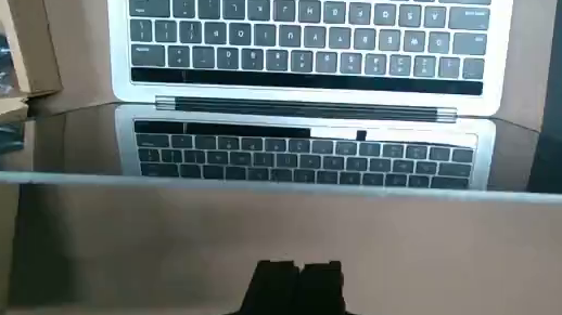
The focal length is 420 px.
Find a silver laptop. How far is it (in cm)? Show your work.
Position in the image: (314, 11)
Endpoints: (111, 38), (508, 38)
Apparent size = 508 - 111 = 397 px
Real size ≈ 30.5 cm
Distance = focal length × real size / apparent size = 420 × 30.5 / 397 = 32.3 cm
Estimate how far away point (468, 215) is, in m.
0.35
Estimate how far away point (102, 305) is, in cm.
37.3
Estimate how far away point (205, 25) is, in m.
0.32
